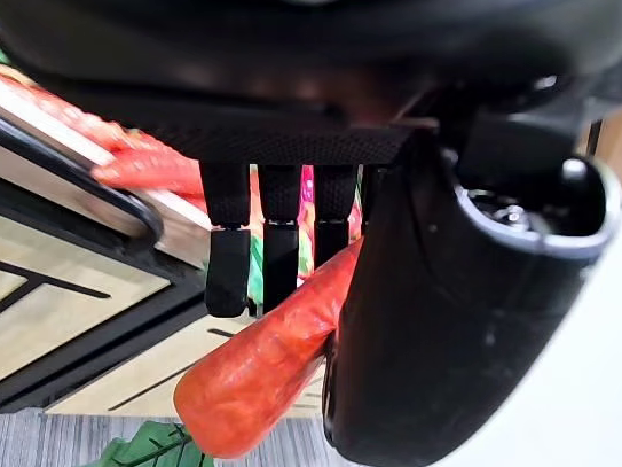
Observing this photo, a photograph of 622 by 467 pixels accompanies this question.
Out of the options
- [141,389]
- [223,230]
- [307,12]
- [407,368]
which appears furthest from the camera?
[141,389]

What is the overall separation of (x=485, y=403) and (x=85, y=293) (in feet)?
1.45

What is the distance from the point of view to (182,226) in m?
0.30

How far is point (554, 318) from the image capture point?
0.05 metres

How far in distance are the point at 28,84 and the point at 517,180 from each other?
301 mm

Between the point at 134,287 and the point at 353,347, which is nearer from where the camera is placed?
the point at 353,347

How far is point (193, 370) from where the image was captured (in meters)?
0.14

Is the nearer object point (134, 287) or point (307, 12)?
point (307, 12)

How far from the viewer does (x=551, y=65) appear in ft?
0.15

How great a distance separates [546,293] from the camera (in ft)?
0.16

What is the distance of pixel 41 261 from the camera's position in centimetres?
33.5

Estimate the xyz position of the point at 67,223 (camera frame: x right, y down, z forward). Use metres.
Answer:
(-0.189, -0.008, 0.273)

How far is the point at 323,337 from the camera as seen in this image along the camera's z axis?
0.14 metres

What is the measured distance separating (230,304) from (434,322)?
0.362 ft

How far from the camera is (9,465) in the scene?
59.2 cm

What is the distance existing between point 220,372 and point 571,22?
0.14m

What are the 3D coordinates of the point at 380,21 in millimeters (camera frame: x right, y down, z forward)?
(8, -24, 42)
